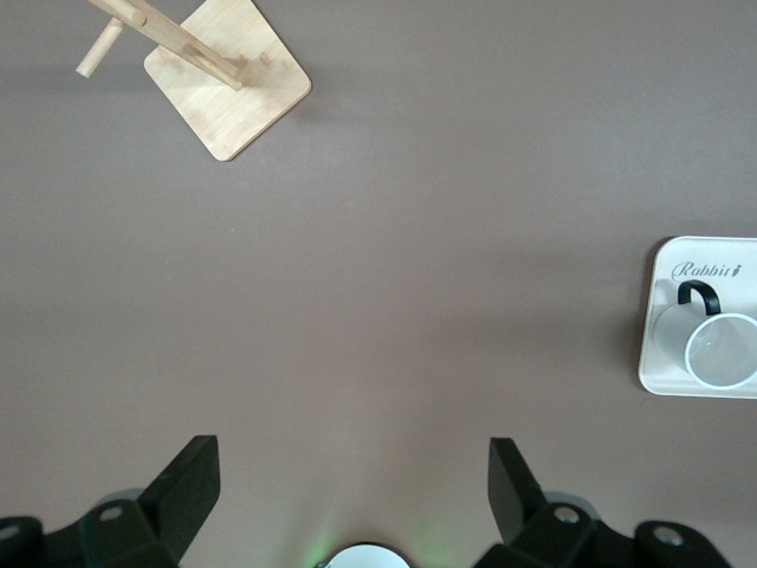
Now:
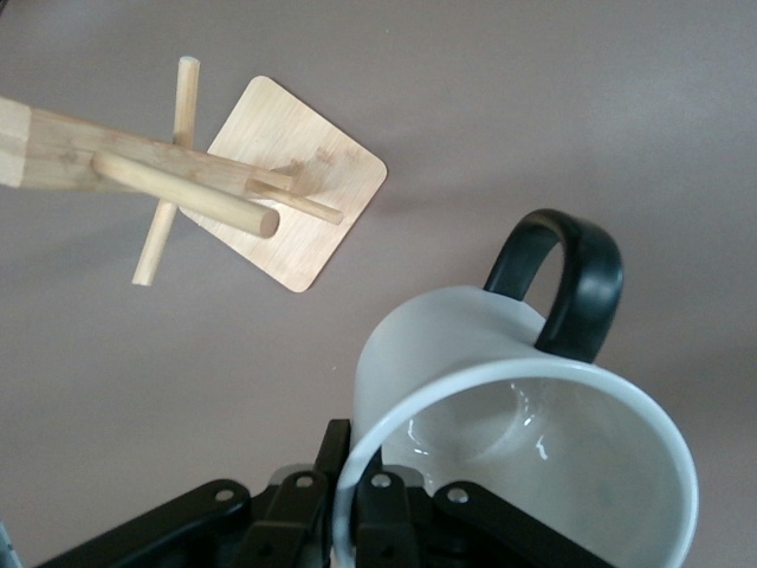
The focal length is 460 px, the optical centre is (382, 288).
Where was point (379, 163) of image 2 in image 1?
[305, 78]
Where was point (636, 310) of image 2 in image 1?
[469, 250]
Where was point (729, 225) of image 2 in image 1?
[551, 204]
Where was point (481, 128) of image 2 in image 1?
[390, 75]
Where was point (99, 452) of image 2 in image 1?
[30, 246]
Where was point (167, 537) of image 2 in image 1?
on the gripper
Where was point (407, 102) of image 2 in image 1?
[340, 37]
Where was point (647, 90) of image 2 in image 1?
[517, 84]
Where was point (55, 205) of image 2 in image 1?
[42, 32]
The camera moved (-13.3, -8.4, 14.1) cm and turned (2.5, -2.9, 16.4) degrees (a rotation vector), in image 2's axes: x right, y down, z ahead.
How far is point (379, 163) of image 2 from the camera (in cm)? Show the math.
In image 1: (305, 78)
Lens distortion: small
Corrected for the turn = (305, 78) rotated by (-2.5, 2.9, -16.4) degrees = (278, 129)
Shift in x = 278 − 379 = -101 px
Pixels from centre = 278 − 382 = -104 px
Depth = (focal length × move right − pixels from centre × move ahead) / shift = (460 × (-13.3) − (-104) × 14.1) / (-101) = (-6118 − (-1466.4)) / (-101) = -4651.6 / (-101) = 46.1 cm
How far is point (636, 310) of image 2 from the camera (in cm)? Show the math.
In image 1: (469, 250)
Lens distortion: small
Corrected for the turn = (469, 250) rotated by (-2.5, 2.9, -16.4) degrees = (481, 243)
Shift in x = 481 − 636 = -155 px
Pixels from centre = 481 − 382 = 99 px
Depth = (focal length × move right − pixels from centre × move ahead) / shift = (460 × (-13.3) − 99 × 14.1) / (-155) = (-6118 − 1395.9) / (-155) = -7513.9 / (-155) = 48.5 cm
